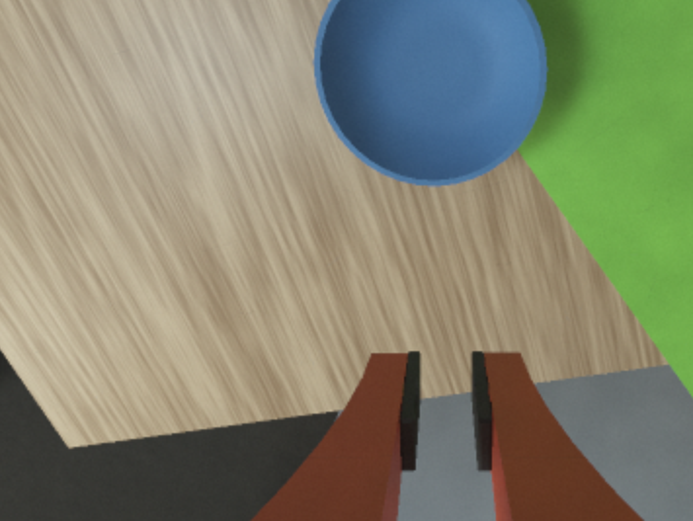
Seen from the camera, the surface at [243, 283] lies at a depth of 0.362 m.
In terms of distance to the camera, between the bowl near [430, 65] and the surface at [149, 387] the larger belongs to the surface at [149, 387].
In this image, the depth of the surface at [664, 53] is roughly 0.234 m.
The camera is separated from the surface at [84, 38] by 0.313 m.
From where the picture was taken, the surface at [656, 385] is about 0.704 m away.
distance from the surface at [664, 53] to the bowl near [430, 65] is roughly 0.108 m
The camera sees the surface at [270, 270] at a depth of 0.352 m.
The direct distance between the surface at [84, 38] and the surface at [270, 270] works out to 0.156 m.
